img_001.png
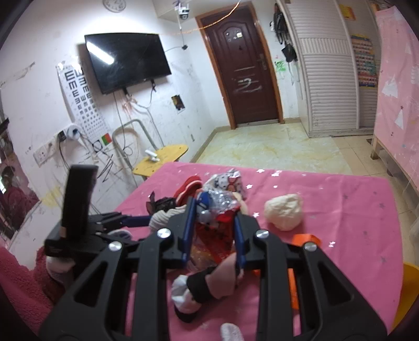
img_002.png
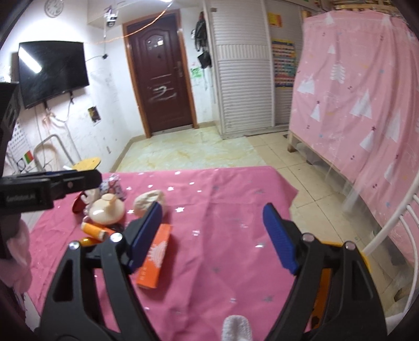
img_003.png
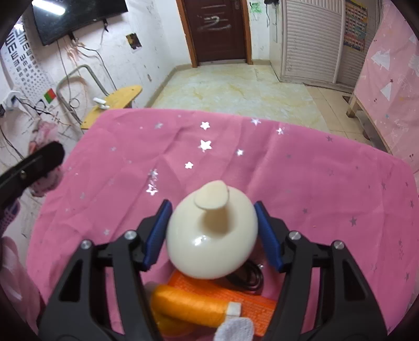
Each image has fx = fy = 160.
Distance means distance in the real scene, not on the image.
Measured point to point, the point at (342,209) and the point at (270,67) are 2.38 metres apart.
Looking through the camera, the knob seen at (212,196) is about 0.09 metres away.
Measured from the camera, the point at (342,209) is 0.11 metres away.
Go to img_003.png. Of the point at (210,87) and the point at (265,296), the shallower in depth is the point at (265,296).
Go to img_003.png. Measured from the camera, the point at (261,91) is 1.52 metres away.
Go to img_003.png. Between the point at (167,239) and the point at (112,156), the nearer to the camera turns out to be the point at (167,239).
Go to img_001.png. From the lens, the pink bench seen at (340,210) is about 0.18 metres away.
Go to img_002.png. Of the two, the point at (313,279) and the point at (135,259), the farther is the point at (135,259).
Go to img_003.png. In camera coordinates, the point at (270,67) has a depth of 1.88 metres.
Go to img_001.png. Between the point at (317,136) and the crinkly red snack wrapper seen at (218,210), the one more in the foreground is the crinkly red snack wrapper seen at (218,210).
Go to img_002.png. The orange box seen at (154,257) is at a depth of 0.16 metres.
